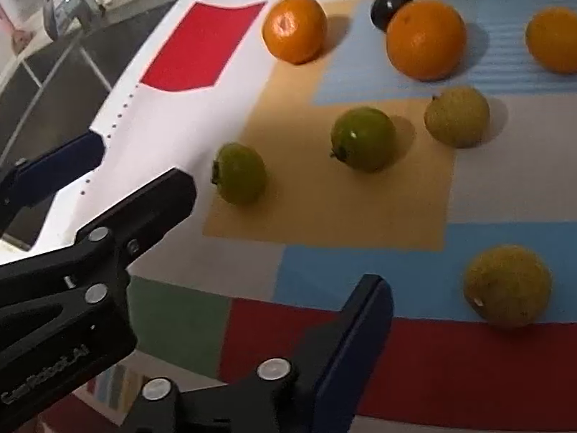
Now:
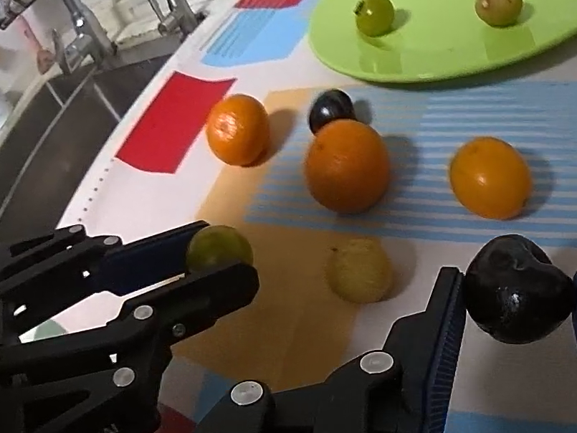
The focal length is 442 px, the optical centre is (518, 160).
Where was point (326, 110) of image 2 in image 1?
[390, 4]
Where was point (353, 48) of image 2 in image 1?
out of view
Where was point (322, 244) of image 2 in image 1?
[404, 110]
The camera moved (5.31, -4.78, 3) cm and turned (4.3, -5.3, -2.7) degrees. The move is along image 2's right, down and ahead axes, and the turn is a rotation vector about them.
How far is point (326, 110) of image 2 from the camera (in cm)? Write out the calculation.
Same point in image 1: (390, 4)
Lens distortion: too large to triangulate
Depth ≈ 21.0 cm
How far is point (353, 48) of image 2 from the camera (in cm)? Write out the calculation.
Same point in image 1: out of view, so can't triangulate
Depth ≈ 25.5 cm
